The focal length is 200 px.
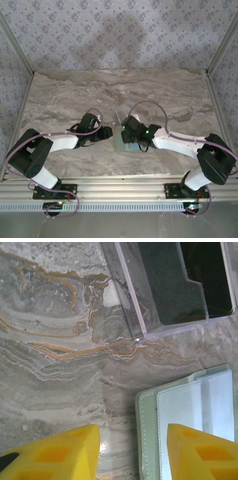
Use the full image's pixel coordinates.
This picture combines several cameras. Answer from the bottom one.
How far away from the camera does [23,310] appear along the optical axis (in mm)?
93

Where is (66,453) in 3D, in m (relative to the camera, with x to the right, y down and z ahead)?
(-0.019, 0.033, 0.071)

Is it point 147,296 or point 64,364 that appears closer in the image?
point 64,364

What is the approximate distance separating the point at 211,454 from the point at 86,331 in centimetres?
8.5

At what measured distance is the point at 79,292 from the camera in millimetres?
110

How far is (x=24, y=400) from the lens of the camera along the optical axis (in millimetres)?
93

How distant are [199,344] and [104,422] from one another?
0.121m

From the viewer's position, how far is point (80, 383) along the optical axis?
0.361 ft

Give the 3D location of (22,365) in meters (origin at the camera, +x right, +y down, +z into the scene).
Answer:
(-0.045, 0.002, 0.093)

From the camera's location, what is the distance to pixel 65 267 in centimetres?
10.5

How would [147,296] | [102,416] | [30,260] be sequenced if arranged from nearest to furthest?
1. [30,260]
2. [102,416]
3. [147,296]

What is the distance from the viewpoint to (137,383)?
136 millimetres

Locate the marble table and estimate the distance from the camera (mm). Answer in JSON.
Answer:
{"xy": [44, 366], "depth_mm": 98}

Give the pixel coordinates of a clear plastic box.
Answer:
[133, 302]

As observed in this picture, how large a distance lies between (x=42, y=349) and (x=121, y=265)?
0.075 meters

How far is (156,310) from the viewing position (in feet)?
0.479

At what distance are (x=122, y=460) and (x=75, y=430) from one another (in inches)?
2.36

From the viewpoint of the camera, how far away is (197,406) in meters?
0.159

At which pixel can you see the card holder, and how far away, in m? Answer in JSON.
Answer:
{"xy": [187, 405], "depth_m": 0.151}

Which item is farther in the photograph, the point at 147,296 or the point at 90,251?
the point at 147,296
